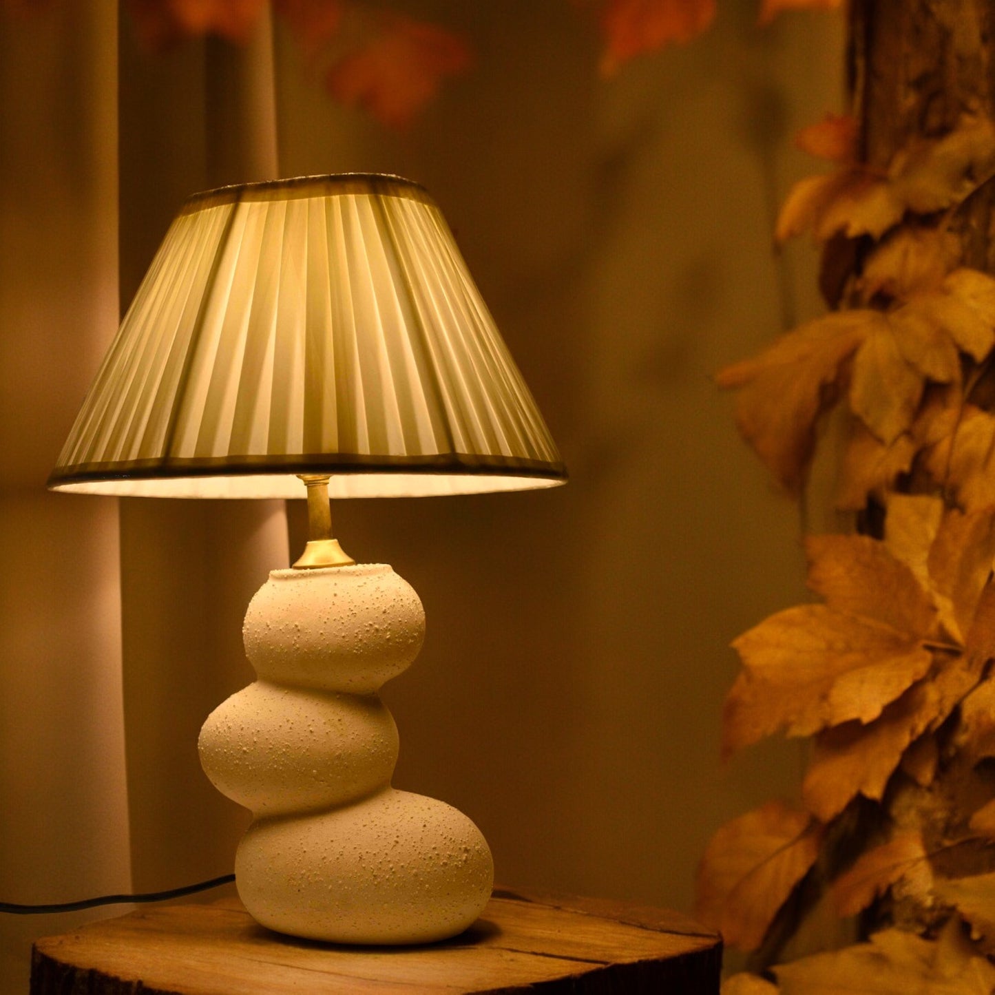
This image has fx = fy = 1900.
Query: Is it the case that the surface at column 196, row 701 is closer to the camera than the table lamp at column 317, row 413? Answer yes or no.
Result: No
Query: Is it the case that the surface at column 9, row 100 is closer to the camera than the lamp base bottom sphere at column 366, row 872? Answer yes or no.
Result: No
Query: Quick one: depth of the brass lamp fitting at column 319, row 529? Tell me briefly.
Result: 117.2 centimetres or so.
